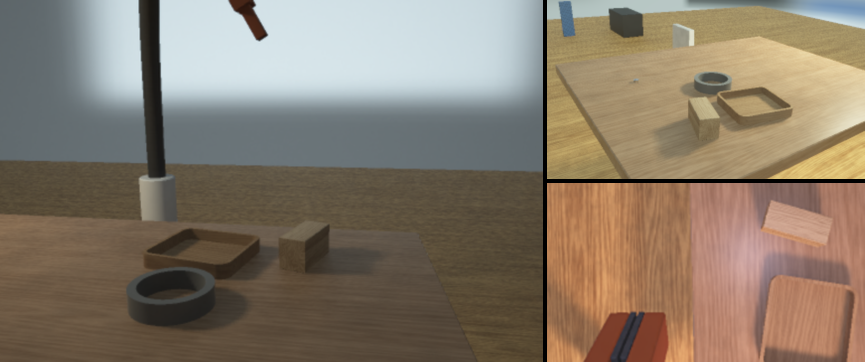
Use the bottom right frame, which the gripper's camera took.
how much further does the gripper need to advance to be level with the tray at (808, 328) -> around 23.6 centimetres
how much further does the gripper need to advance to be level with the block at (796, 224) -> around 27.4 centimetres
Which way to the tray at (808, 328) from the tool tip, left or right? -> right
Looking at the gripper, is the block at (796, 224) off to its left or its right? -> right
